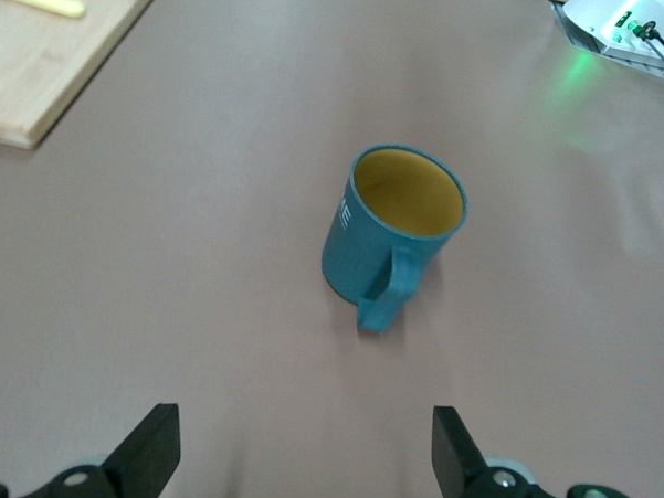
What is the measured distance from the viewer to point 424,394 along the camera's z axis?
0.297 m

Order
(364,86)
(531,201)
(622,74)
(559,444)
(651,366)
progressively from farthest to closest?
(622,74), (364,86), (531,201), (651,366), (559,444)

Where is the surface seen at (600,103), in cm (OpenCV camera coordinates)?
(41.2, -22.4, 64.9)

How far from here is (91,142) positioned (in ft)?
1.169

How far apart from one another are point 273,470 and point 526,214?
34.8 centimetres

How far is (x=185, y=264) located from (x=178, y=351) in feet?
0.220

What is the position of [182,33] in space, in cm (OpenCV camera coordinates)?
(-16.8, -24.3, 48.2)

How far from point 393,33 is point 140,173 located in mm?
436

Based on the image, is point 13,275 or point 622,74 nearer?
point 13,275

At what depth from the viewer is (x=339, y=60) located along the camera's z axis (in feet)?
1.745

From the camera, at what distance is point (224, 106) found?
0.425m

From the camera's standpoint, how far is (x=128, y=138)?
0.370 metres

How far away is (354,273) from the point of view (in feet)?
0.960

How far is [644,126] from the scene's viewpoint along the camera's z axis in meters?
0.639

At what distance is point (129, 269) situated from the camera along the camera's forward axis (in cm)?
29.9

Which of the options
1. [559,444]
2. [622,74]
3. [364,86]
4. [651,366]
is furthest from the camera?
[622,74]

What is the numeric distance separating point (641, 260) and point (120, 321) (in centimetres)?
49.3

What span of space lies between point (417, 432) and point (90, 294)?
23.4 cm

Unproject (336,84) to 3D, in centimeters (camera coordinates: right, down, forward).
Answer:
(0.5, -19.2, 49.9)

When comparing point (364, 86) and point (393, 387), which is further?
point (364, 86)

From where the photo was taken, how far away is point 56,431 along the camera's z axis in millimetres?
232

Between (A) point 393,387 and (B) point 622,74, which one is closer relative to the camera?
(A) point 393,387

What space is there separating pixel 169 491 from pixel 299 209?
226 mm
